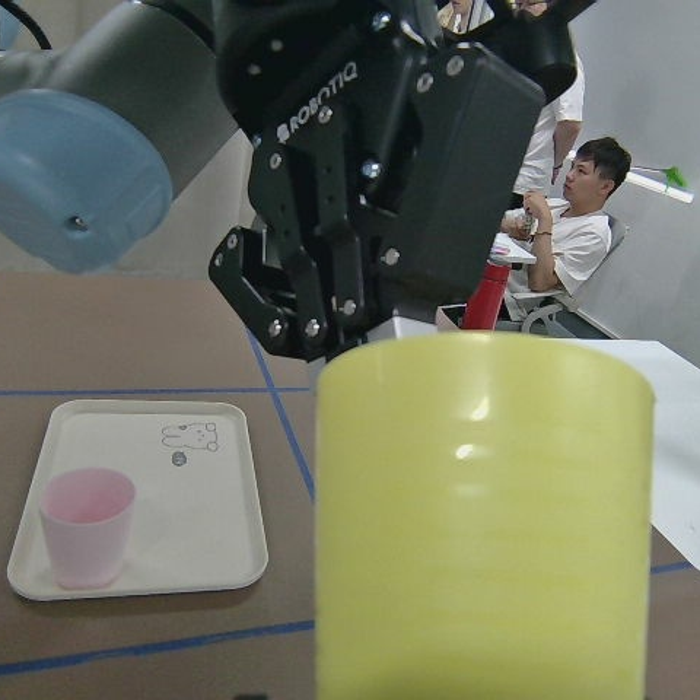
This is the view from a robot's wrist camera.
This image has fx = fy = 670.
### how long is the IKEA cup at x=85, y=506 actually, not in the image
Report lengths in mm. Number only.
101

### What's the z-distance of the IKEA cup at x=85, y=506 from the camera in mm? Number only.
595

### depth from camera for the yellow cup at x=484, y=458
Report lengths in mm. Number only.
133

